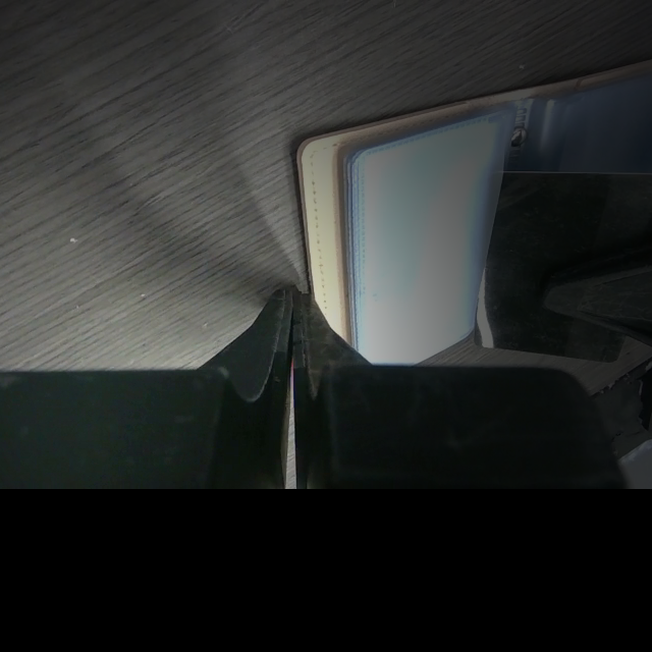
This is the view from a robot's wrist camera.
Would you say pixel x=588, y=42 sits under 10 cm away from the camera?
No.
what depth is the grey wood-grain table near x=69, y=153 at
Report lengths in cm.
10.3
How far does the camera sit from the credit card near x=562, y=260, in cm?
16.4
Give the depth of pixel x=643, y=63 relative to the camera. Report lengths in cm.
16.7
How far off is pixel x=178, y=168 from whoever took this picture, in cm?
11.5
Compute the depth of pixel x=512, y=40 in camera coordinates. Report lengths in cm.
14.0
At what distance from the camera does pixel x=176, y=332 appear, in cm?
13.9
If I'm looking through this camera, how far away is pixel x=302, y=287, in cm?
15.1
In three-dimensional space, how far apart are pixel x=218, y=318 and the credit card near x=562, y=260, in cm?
12.4
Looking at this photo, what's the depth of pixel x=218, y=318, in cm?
14.3
